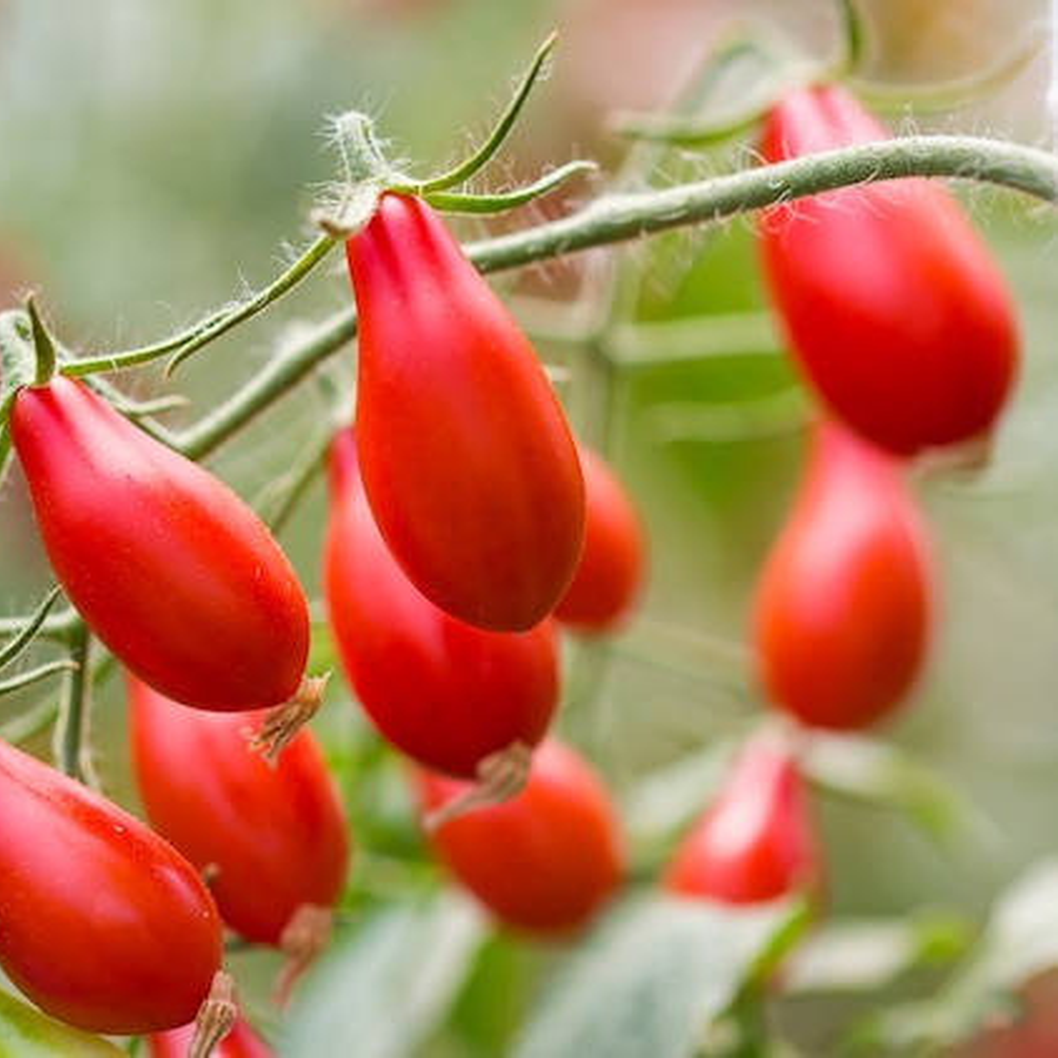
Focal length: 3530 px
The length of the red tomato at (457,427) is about 46mm.
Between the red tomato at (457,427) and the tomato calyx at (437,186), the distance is 26mm.
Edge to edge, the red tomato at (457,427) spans 21mm.
